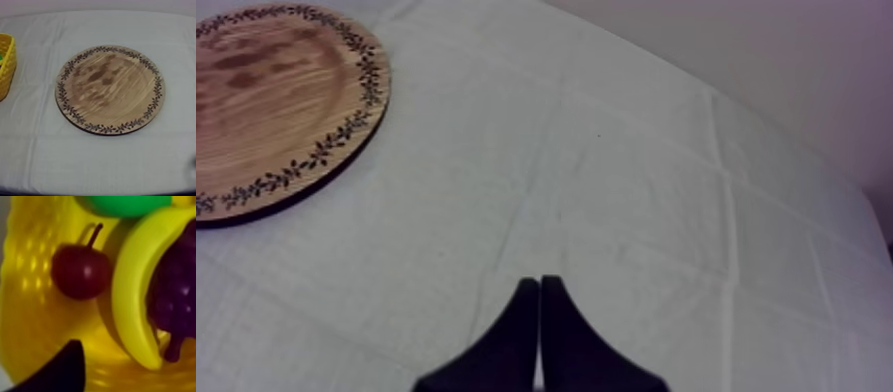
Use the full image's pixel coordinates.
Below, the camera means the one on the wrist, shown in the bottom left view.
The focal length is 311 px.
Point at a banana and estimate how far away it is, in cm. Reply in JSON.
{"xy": [135, 282], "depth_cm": 25.7}
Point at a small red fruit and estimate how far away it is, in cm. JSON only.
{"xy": [81, 271], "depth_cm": 25.4}
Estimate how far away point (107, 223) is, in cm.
29.2
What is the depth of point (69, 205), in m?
0.284
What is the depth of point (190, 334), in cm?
25.8
